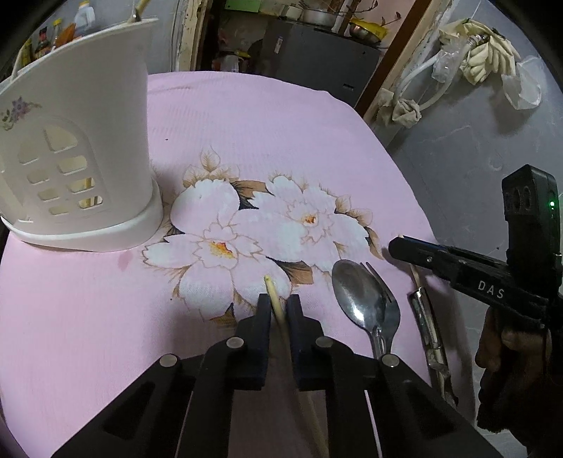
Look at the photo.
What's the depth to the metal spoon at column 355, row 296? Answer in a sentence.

Along the camera's viewing axis, the metal spoon at column 355, row 296 is 13.8cm out.

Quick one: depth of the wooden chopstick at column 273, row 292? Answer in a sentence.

The wooden chopstick at column 273, row 292 has a depth from the camera of 12.4cm.

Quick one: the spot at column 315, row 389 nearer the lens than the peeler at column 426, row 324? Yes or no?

yes

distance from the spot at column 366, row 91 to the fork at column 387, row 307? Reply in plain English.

Straight-line distance, the spot at column 366, row 91 to the fork at column 387, row 307: 90.8cm.

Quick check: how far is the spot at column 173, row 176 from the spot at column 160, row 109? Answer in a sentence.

From the spot at column 173, row 176 to the spot at column 160, row 109 it is 11.4cm.

